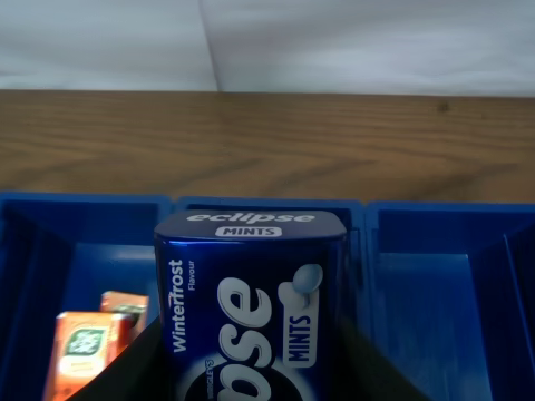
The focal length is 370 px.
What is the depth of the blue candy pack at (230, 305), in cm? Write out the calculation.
Real size ≈ 3.6 cm
Edge pixels: (161, 305), (337, 305)
Size in the image = 337 − 161 = 176 px
Depth = focal length × real size ÷ size in the image = 370 × 3.6 ÷ 176 = 7.6 cm
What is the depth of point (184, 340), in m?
0.07
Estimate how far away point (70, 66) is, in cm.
29.1
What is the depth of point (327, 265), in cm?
7.2
